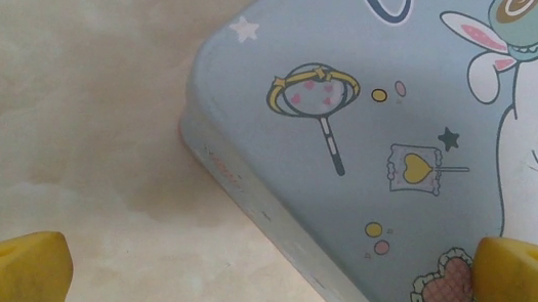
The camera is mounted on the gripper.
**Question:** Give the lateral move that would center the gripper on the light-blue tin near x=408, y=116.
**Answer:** Right by 34 millimeters

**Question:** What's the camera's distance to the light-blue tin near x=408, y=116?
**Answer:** Approx. 99 millimeters

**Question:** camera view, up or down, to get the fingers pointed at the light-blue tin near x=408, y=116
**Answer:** Up

